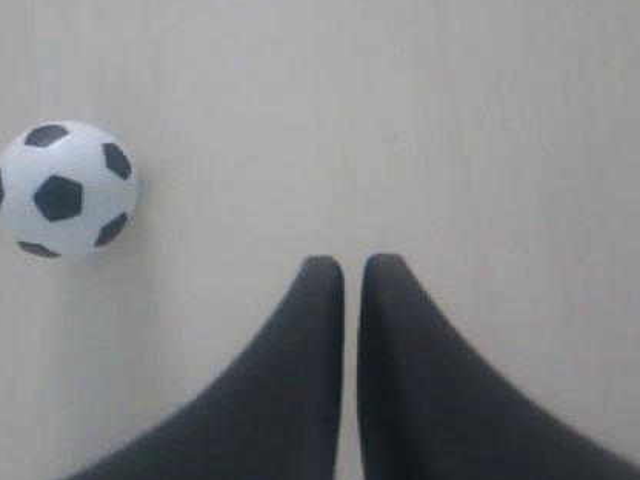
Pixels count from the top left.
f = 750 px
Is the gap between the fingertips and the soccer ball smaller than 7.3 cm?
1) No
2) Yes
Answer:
1) No
